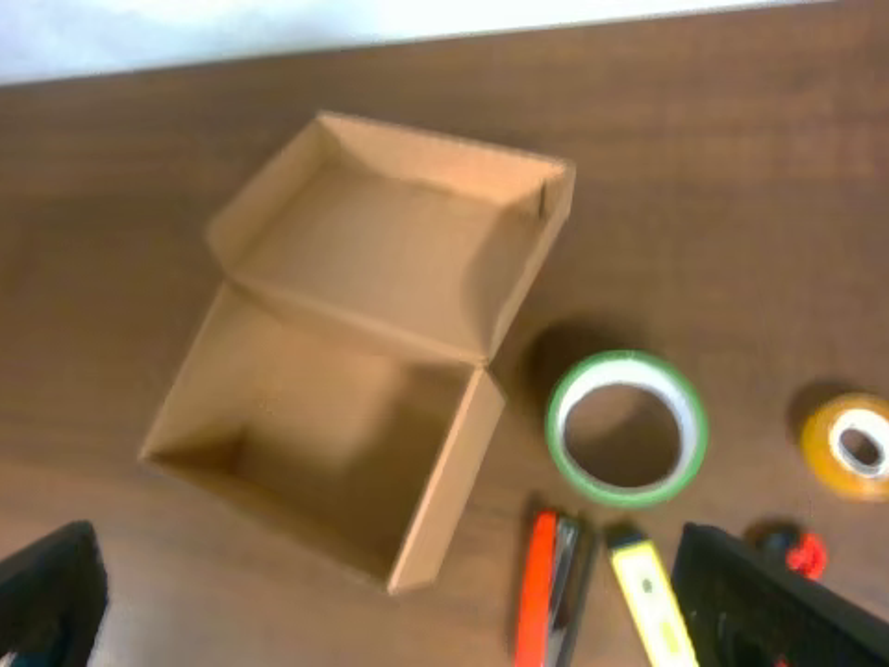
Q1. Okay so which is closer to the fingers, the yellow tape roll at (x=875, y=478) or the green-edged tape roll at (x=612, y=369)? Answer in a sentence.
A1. Of the yellow tape roll at (x=875, y=478) and the green-edged tape roll at (x=612, y=369), the manipulator's fingertips sit nearer to the green-edged tape roll.

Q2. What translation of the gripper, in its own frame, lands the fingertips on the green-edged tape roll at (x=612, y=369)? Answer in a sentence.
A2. The hand-frame displacement from the fingertips to the green-edged tape roll at (x=612, y=369) is 13.4 cm to the right, 10.6 cm down and 26.1 cm forward.

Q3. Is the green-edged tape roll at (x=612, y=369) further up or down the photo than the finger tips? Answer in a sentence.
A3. In the photo, the green-edged tape roll at (x=612, y=369) appears further up.

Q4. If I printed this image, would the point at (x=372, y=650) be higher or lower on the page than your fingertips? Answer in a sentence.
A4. The point at (x=372, y=650) is lower in the image.

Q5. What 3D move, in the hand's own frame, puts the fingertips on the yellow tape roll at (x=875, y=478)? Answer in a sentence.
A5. The fingertips will meet the yellow tape roll at (x=875, y=478) after a gripper-frame move of 27.0 cm to the right, 14.4 cm down and 20.1 cm forward.

